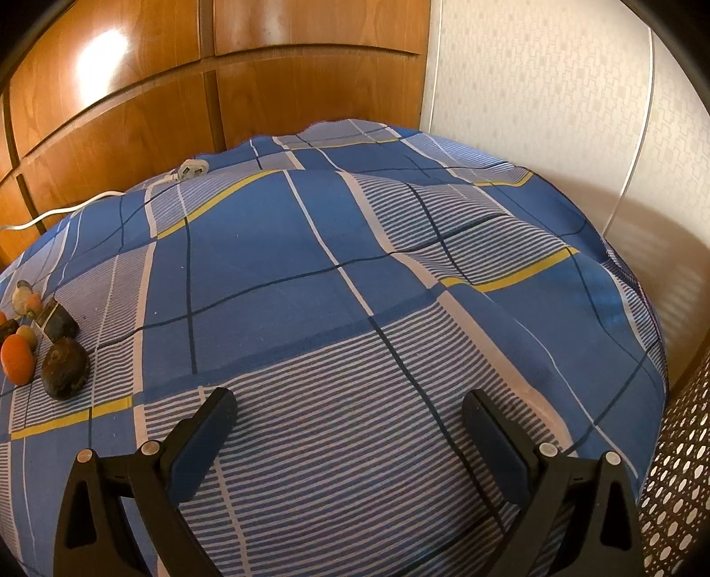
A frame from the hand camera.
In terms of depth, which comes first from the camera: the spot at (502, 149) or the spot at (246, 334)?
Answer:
spot at (246, 334)
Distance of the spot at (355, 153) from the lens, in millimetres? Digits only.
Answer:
307
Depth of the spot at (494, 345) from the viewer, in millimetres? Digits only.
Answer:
112
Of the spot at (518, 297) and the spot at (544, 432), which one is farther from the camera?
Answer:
spot at (518, 297)
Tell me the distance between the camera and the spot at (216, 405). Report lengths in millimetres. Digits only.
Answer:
88
